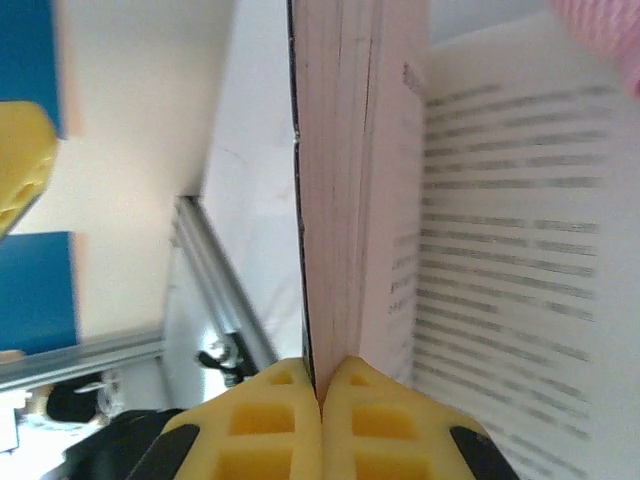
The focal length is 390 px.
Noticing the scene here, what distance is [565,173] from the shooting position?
13.6 cm

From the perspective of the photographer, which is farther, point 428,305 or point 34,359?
point 34,359

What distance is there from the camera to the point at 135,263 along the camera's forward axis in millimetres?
560

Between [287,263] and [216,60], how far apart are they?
25.8cm

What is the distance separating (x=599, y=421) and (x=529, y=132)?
0.105 m

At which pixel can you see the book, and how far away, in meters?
[340,200], 0.081 meters

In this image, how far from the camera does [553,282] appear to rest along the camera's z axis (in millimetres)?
143

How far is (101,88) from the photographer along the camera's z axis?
1.270 feet

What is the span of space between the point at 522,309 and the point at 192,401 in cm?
52.5

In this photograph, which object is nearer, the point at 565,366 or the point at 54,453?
the point at 565,366

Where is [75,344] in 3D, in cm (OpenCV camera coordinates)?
(-37.6, 16.2, 60.3)

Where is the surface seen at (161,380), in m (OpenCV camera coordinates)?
(-0.262, 0.235, 0.654)

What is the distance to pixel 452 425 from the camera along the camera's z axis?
0.063m

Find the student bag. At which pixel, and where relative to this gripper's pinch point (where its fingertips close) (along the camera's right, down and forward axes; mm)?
(604, 19), offset (89, -103, 29)

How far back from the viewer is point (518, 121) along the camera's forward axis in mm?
148

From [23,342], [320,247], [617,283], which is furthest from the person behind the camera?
[23,342]

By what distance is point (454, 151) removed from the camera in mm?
172

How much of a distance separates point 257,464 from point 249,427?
0.48 inches

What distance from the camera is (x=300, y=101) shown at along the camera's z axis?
0.069m
